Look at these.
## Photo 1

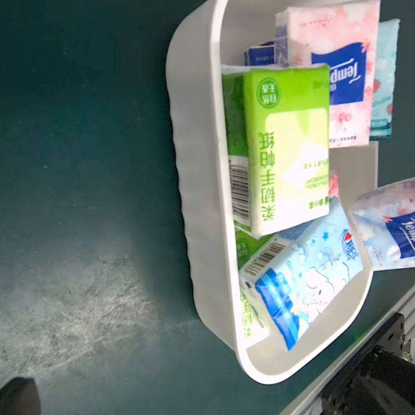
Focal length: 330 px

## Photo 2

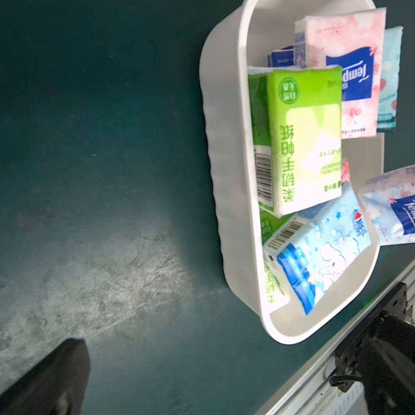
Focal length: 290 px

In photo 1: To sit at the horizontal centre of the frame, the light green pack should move left.
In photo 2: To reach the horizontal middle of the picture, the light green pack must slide left.
